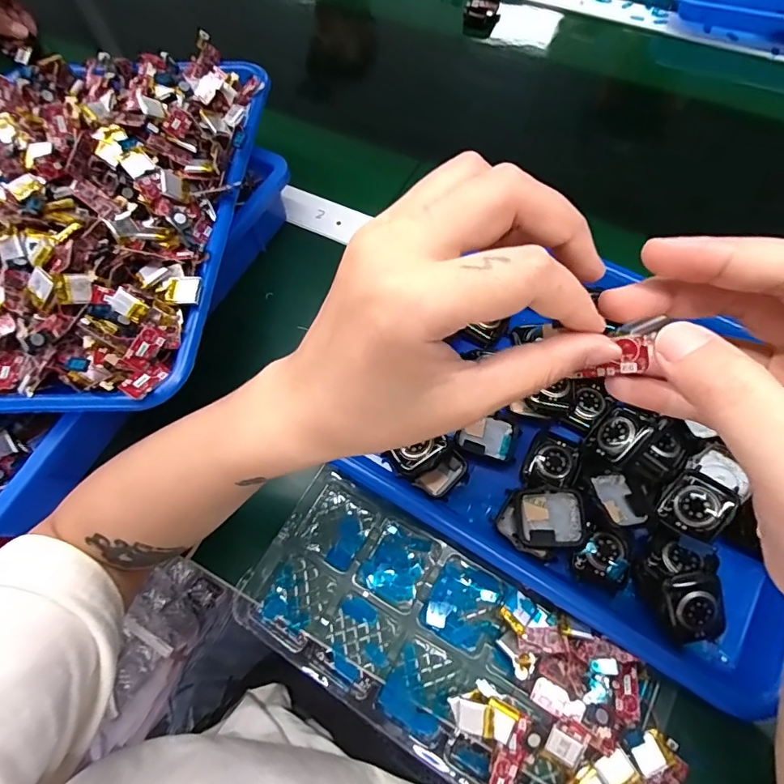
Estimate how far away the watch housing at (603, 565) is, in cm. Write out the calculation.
Edge pixels: (609, 530), (609, 592)
True span ≈ 4.0 cm
Apparent span = 592 - 530 = 62 px
Focal length ≈ 470 px
Depth = focal length × true span / apparent span = 470 × 4.0 / 62 = 30.3 cm
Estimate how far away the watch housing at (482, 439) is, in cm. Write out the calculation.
Edge pixels: (456, 434), (513, 450)
True span ≈ 4.2 cm
Apparent span = √((513 - 456)² + (450 - 434)²) = 59 px
Depth = focal length × true span / apparent span = 470 × 4.2 / 59 = 33.5 cm
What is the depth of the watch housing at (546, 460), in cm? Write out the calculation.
Edge pixels: (522, 465), (579, 465)
True span ≈ 3.9 cm
Apparent span = 579 - 522 = 57 px
Depth = focal length × true span / apparent span = 470 × 3.9 / 57 = 32.2 cm
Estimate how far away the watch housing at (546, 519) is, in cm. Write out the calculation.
Edge pixels: (515, 520), (584, 520)
True span ≈ 4.5 cm
Apparent span = 584 - 515 = 69 px
Depth = focal length × true span / apparent span = 470 × 4.5 / 69 = 30.7 cm
